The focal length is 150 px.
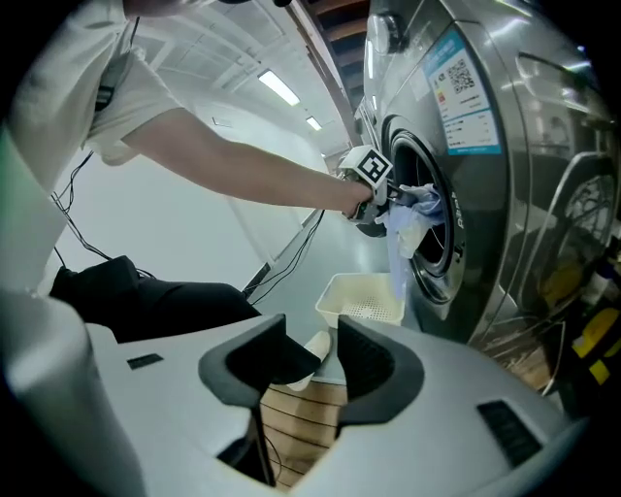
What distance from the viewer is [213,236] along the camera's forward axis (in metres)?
1.075

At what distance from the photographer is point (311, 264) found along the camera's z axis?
1.325 meters

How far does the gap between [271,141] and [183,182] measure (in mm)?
1902

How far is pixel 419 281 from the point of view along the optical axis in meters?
0.428

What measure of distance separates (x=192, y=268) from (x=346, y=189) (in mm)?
1108

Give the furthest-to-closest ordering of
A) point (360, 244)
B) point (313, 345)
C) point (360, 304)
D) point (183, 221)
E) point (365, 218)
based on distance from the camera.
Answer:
point (360, 244) → point (183, 221) → point (360, 304) → point (313, 345) → point (365, 218)

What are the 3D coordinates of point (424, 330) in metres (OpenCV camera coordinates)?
(0.431, 0.319, 0.430)

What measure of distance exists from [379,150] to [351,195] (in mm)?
789

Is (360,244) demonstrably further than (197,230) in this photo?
Yes

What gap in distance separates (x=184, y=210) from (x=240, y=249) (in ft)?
1.913

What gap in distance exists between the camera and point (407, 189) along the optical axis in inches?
12.47

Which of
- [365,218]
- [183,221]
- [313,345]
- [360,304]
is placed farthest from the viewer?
[183,221]

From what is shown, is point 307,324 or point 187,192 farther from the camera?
point 187,192

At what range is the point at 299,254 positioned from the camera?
1.622 meters

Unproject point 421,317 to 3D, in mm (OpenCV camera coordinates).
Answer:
(444, 286, 473)

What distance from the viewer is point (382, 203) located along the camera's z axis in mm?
293

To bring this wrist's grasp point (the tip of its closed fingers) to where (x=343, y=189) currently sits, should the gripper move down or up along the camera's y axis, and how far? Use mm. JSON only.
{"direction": "up", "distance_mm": 172}

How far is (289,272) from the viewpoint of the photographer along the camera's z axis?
4.446ft

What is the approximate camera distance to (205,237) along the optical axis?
100.3 cm

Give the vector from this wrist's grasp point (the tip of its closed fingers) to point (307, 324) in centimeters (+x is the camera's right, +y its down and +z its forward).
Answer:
(-1.5, 37.5, 64.4)

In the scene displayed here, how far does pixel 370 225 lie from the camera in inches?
30.18

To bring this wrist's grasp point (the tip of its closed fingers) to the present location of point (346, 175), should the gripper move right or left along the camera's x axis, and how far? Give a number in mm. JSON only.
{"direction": "right", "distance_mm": 86}

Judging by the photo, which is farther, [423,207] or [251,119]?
[251,119]

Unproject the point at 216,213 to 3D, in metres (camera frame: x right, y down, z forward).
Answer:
(-0.824, -0.295, 1.137)

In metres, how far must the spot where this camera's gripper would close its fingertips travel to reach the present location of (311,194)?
0.229

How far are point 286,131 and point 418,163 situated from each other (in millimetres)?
3598

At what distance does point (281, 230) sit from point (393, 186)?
5.759ft
